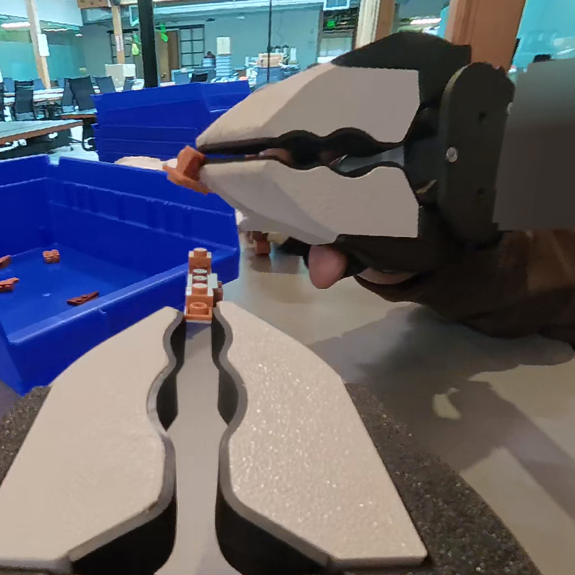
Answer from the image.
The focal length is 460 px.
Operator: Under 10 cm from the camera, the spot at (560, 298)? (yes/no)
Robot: No
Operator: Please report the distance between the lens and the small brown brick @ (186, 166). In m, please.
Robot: 0.152 m
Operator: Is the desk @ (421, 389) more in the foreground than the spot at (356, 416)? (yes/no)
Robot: No
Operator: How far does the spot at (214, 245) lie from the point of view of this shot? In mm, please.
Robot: 393 mm
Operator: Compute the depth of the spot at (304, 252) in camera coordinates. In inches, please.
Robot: 8.9 in
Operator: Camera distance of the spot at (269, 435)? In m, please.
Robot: 0.081 m
